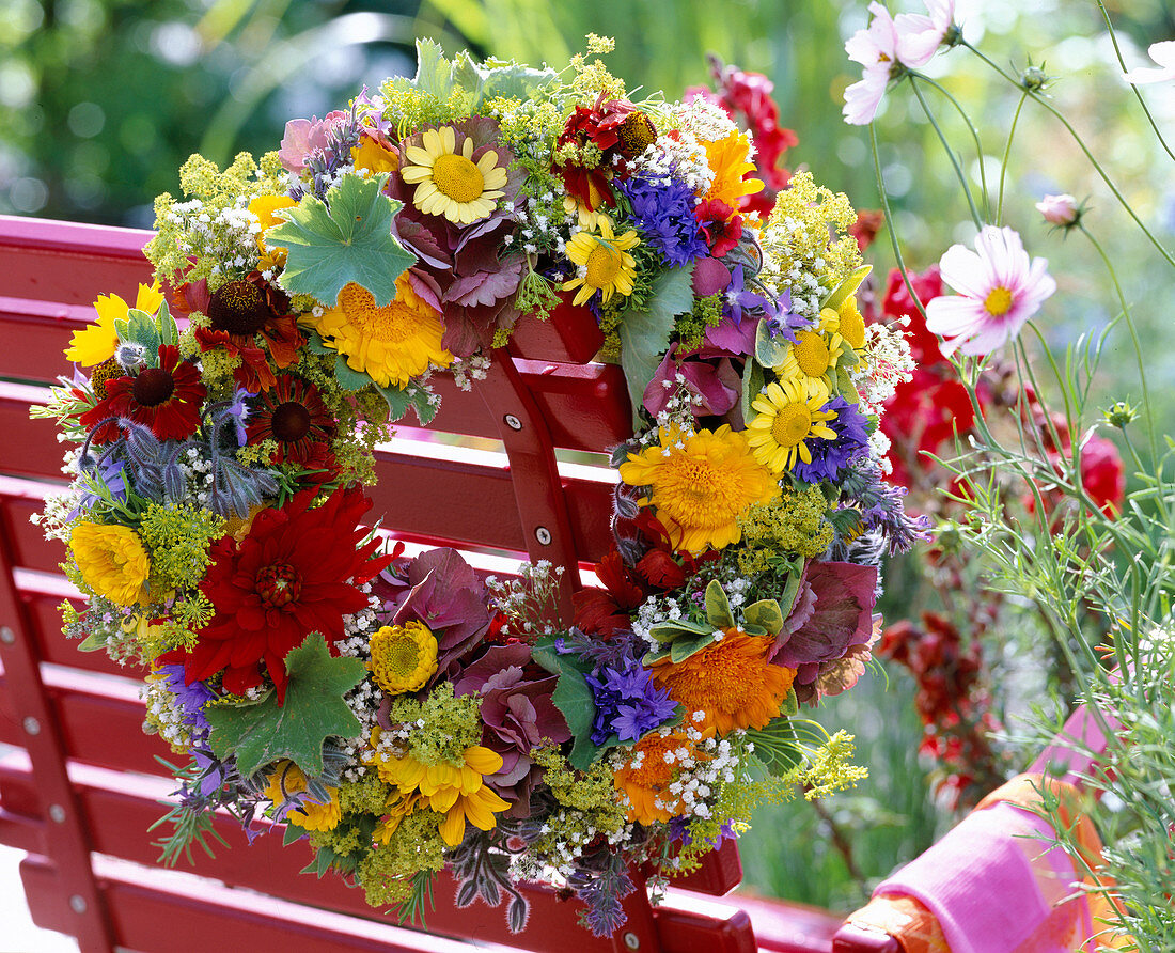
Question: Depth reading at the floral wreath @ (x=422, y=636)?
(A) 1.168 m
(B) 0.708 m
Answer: (B)

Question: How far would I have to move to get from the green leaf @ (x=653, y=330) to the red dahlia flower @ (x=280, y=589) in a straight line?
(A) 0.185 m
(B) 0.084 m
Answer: (A)

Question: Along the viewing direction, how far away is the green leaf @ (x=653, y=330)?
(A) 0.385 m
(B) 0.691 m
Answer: (B)

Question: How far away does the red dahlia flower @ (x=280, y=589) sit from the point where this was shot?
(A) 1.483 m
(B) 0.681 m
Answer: (B)

